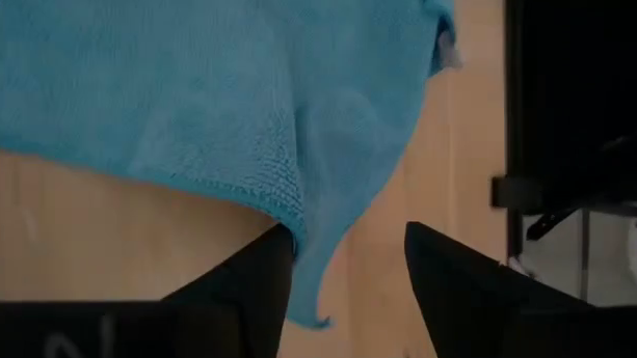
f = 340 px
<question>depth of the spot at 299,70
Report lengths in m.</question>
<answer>0.165 meters</answer>
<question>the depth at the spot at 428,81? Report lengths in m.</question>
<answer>0.221 meters</answer>
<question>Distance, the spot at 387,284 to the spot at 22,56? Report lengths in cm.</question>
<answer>21.2 centimeters</answer>
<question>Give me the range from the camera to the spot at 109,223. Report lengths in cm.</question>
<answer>14.6 centimeters</answer>
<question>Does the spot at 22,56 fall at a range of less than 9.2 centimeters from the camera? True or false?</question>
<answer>False</answer>
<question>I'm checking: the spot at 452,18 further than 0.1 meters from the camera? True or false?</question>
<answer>True</answer>
